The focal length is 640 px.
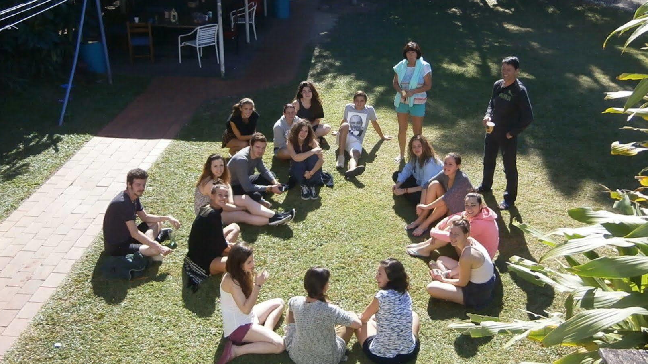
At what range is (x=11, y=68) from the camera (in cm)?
1096

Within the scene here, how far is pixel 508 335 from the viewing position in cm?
539

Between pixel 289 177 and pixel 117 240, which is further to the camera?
pixel 289 177

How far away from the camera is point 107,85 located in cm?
1191

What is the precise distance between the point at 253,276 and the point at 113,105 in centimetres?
657

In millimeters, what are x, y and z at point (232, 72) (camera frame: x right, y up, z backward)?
(-1869, 2244, -12944)

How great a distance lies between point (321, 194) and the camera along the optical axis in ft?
26.0

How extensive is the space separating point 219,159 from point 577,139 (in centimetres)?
579

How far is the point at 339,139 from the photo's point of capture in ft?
29.0

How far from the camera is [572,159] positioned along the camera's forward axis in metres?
8.90

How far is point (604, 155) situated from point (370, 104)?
4044 mm

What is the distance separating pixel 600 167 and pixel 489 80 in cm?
421

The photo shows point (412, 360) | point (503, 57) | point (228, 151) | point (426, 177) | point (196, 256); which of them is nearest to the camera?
point (412, 360)

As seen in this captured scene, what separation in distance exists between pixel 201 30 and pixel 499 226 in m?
8.22

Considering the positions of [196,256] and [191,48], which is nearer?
[196,256]

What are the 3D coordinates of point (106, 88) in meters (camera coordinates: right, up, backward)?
(-4.03, 1.74, -11.79)

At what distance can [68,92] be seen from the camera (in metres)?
10.4

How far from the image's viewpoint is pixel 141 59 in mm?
13806

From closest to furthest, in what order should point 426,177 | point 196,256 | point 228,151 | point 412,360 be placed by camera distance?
point 412,360, point 196,256, point 426,177, point 228,151

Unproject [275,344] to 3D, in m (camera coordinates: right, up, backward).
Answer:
(-0.39, -1.30, -5.10)

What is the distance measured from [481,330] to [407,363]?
2046mm

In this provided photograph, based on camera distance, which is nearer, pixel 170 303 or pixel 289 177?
pixel 170 303

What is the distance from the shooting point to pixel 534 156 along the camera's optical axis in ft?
29.7
